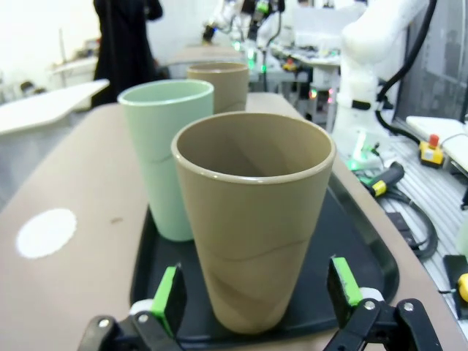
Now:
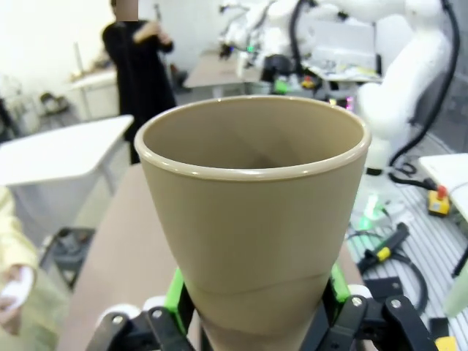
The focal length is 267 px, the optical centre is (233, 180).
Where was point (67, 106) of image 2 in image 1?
hidden
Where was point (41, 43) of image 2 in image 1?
[27, 31]
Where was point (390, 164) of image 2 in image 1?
[378, 100]
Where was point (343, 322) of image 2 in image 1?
on the gripper
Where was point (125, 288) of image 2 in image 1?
[66, 194]
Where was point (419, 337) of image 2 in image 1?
on the gripper
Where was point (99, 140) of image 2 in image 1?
[72, 98]
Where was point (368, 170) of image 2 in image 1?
[355, 102]
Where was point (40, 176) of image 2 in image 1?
[8, 127]
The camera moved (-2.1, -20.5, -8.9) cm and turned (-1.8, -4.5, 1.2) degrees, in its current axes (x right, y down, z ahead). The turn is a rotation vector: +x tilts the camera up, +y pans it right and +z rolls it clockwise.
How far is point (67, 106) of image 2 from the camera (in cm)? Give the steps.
Same point in image 1: hidden, so can't triangulate
Depth ~ 397.7 cm
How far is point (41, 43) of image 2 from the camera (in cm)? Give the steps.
Same point in image 1: (27, 31)
Lens distortion: too large to triangulate
Depth ~ 335.6 cm
